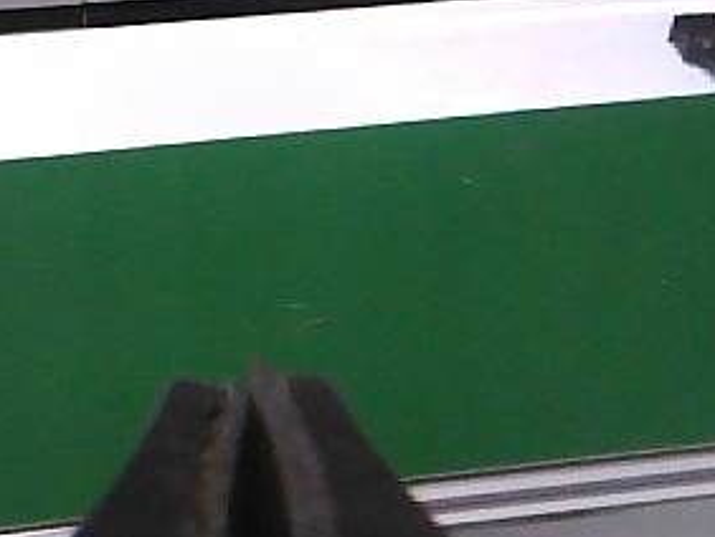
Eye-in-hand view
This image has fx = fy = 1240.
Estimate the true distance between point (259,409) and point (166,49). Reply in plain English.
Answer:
Around 50.2 centimetres.
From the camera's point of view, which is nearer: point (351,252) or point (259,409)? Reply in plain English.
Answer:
Point (259,409) is closer to the camera.
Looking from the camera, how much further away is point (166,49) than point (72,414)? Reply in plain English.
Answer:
24.0 centimetres behind.
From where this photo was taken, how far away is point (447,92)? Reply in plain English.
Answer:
57.6 centimetres from the camera.
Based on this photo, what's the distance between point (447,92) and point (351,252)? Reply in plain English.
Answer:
19.7 centimetres or so.
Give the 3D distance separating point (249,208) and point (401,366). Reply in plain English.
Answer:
Roughly 8.0 centimetres in a straight line.
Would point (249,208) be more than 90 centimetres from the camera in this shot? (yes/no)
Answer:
no
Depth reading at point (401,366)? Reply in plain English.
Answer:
36.9 centimetres from the camera.
